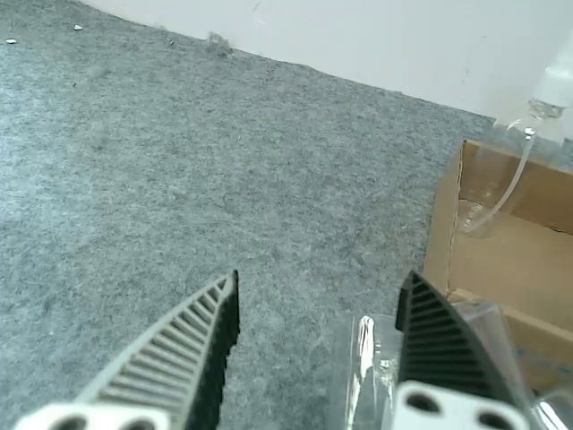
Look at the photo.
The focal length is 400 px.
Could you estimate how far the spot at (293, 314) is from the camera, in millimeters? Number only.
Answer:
275
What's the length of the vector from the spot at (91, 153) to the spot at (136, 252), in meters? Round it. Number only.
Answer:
0.12
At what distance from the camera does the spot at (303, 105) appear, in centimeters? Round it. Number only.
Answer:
46
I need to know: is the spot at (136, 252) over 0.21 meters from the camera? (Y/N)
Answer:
Y
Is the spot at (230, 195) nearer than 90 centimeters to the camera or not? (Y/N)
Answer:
Y
